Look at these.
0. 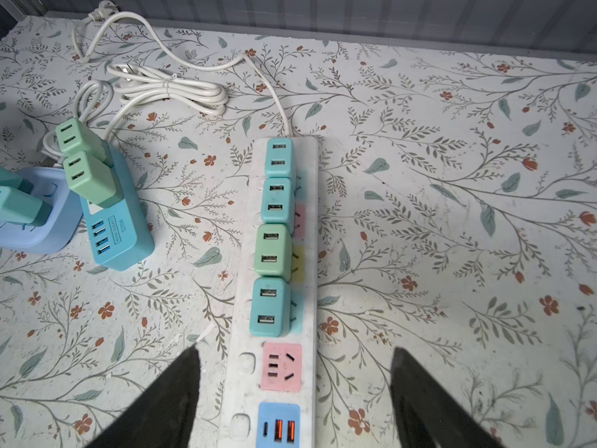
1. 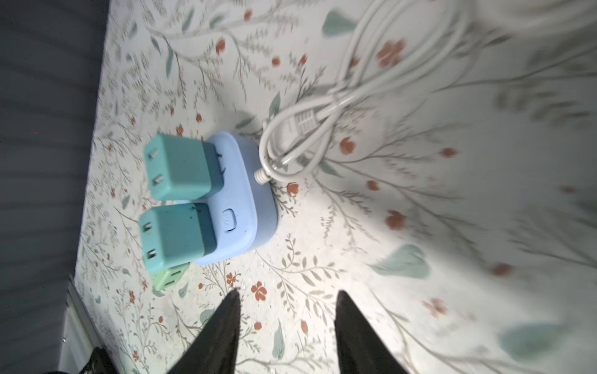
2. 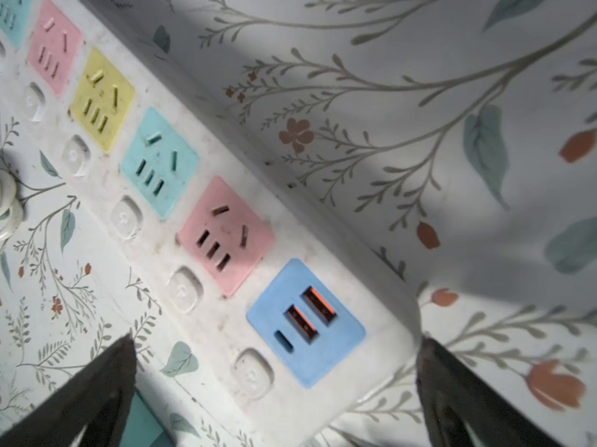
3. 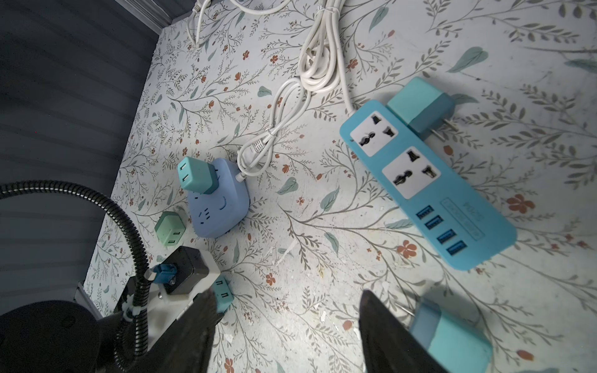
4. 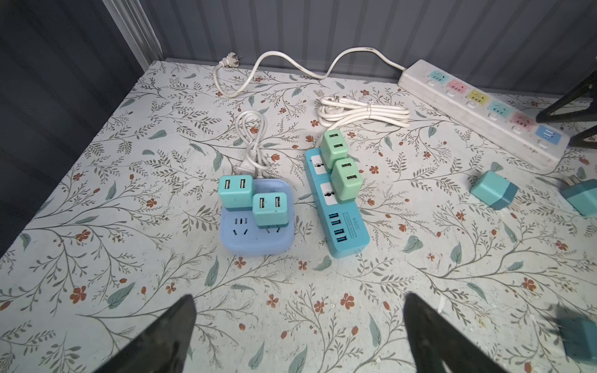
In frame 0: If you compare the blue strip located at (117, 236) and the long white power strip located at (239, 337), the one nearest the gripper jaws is the long white power strip.
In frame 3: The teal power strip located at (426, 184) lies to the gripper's right.
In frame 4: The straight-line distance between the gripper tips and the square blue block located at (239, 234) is 190 mm.
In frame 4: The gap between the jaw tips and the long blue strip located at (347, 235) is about 188 mm.
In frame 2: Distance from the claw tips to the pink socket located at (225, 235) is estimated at 42 mm.
